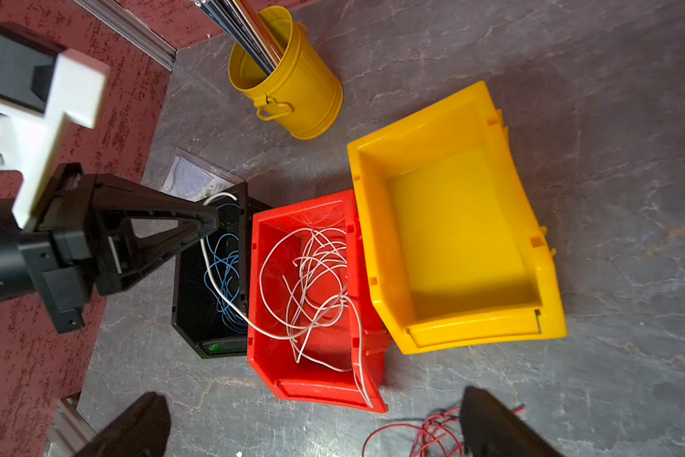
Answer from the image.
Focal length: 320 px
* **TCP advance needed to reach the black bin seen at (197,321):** 24.9 cm
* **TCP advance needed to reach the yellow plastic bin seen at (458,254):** 19.5 cm
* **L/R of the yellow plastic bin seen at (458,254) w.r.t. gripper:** right
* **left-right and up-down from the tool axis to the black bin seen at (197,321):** left 14.4 cm / down 18.9 cm
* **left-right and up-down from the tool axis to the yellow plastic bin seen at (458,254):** right 13.7 cm / down 6.4 cm
